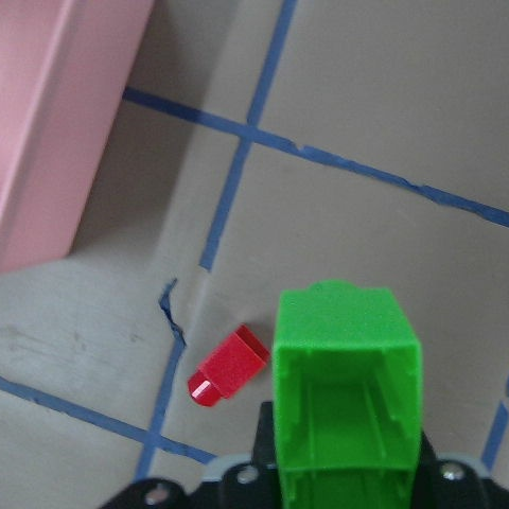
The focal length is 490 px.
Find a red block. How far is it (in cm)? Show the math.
Pixel: (241, 355)
Endpoints: (193, 399), (258, 341)
Apparent size = √((258 - 193)² + (399 - 341)²) = 87 px
Physical size ≈ 5.9 cm
Depth = focal length × physical size / apparent size = 490 × 5.9 / 87 = 33.2 cm
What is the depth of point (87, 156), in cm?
34.1
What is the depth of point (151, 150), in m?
0.363
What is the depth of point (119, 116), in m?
0.364
